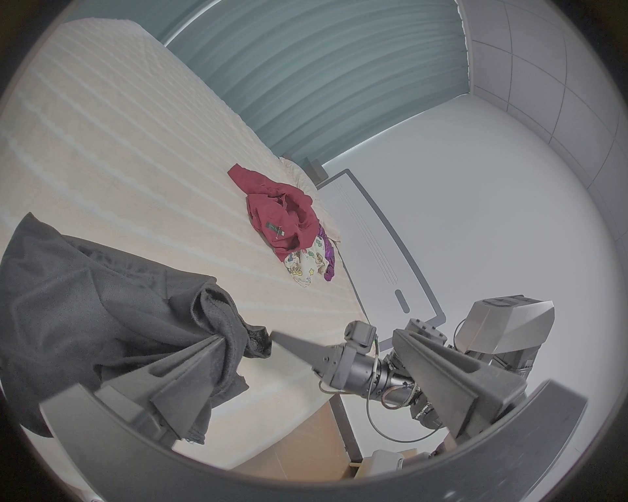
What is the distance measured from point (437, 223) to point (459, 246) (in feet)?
0.745

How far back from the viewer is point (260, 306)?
327 mm

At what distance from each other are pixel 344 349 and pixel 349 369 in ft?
0.072

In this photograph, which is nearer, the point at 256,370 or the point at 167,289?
the point at 167,289

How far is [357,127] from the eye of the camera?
1.528 m

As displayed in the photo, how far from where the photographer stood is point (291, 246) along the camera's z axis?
488mm

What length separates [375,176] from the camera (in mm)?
1415

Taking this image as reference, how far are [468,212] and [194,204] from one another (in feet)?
4.927

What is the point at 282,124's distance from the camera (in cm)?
131.0

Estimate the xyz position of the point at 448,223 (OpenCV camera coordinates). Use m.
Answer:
(0.946, -0.197, 0.979)

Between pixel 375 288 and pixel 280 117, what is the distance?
5.230ft

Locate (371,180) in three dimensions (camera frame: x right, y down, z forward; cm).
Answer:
(52.7, -63.6, 141.5)

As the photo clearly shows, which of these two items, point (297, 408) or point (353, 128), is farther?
point (353, 128)

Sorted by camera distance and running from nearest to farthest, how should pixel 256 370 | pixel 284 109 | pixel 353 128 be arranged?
pixel 256 370 → pixel 284 109 → pixel 353 128

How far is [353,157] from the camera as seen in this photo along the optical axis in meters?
1.705

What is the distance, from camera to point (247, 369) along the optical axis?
221 millimetres

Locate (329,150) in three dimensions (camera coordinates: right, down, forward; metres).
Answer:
(0.186, -1.128, 1.713)

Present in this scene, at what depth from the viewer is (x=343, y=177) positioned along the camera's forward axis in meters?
1.600

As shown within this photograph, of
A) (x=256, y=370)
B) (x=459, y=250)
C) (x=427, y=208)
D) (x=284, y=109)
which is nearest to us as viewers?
(x=256, y=370)

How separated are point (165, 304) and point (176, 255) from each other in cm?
9.1

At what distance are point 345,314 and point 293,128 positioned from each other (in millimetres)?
1610

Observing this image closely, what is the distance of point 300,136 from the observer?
1.474 meters

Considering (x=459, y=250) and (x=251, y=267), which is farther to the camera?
(x=459, y=250)
